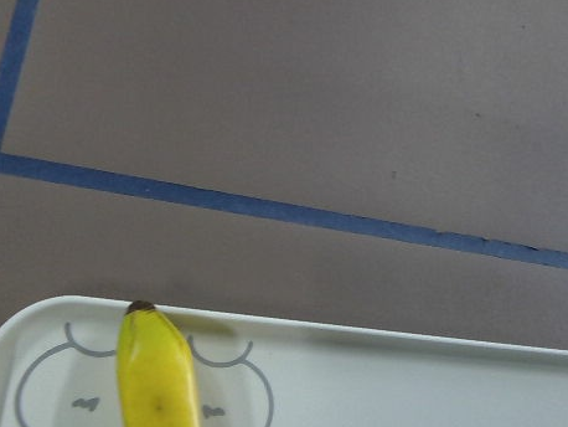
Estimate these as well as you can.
**Question:** Estimate the camera's range to the point at (159,199).
**Answer:** 286 millimeters

**Question:** Can you tell how far the point at (563,165) is from the camera?
**Answer:** 360 millimeters

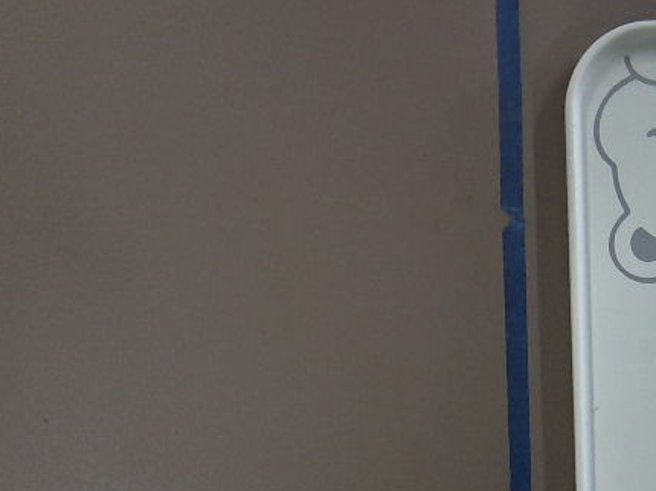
**Question:** Estimate the camera's range to the point at (150,481).
**Answer:** 327 millimeters

**Question:** Can you tell how far the point at (363,113) is from the camera?
**Answer:** 315 millimeters

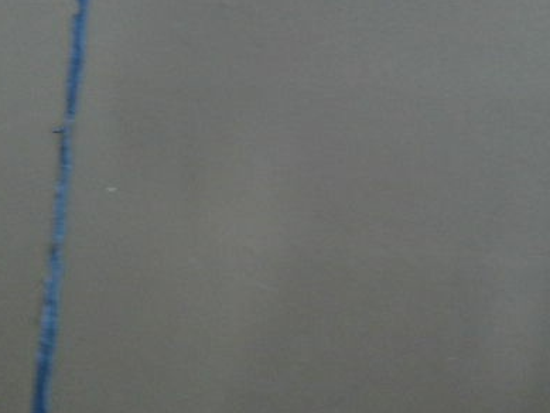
**Question:** Estimate the camera's range to the point at (219,118).
**Answer:** 333 millimeters

**Question:** Can you tell how far the point at (365,222) is from the camera?
**Answer:** 318 millimeters

